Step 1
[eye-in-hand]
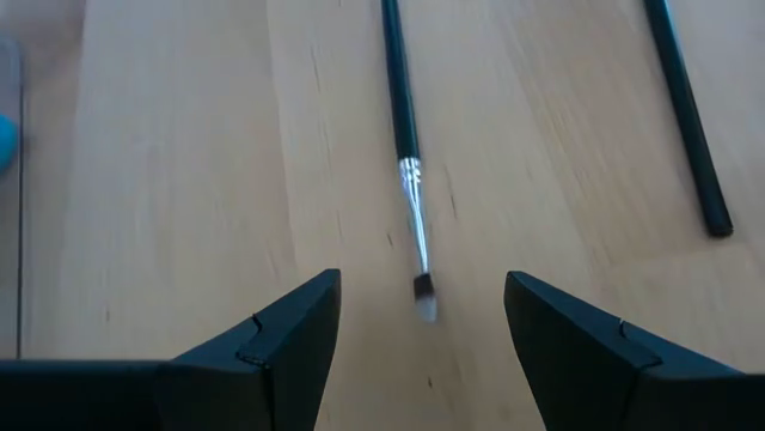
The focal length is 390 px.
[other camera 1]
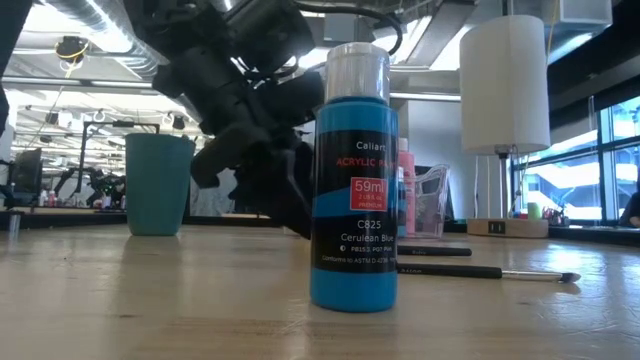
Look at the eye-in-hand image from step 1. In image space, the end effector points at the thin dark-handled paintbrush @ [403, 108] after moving up.
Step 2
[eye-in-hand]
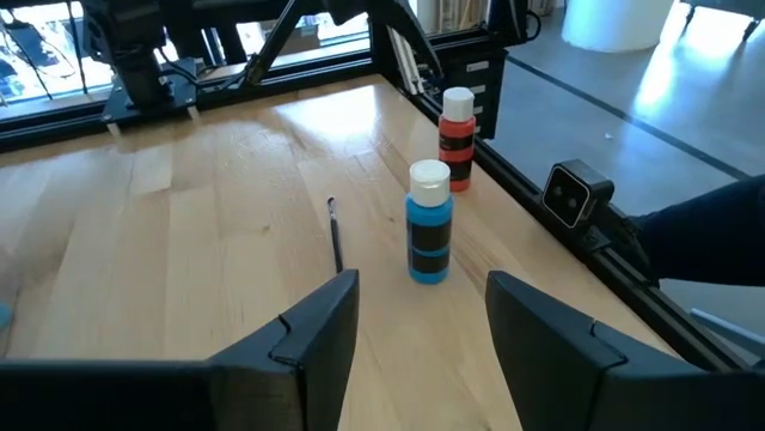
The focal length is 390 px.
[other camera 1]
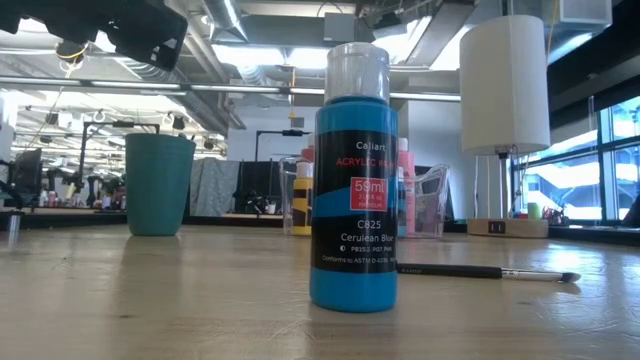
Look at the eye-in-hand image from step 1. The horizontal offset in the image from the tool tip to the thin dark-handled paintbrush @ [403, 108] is 0.4 cm to the left.
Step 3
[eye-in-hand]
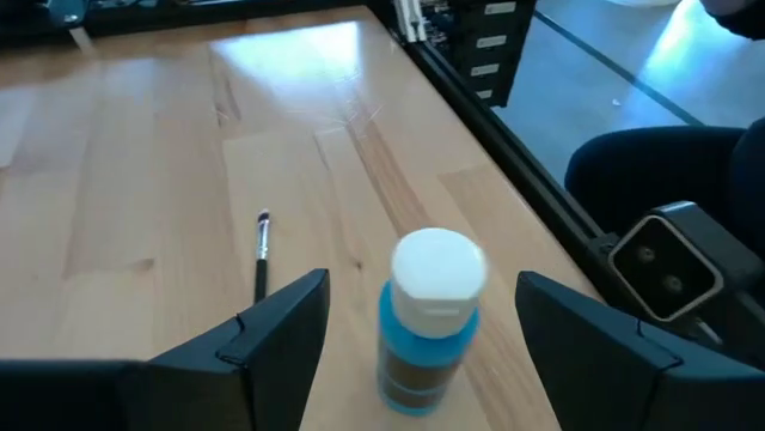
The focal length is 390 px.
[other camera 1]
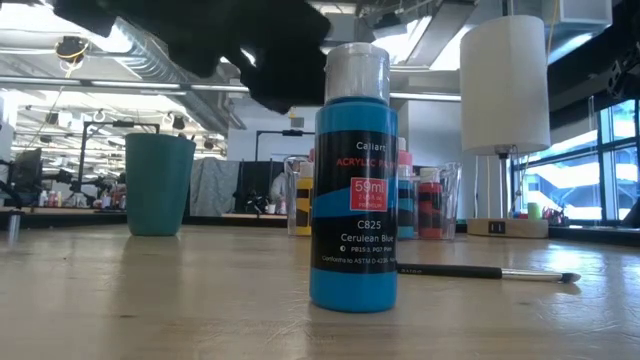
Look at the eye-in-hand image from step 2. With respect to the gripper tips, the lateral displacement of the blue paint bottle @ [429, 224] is 1.9 cm to the right.
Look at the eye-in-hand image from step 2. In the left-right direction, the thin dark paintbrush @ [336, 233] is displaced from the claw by 5.7 cm to the left.
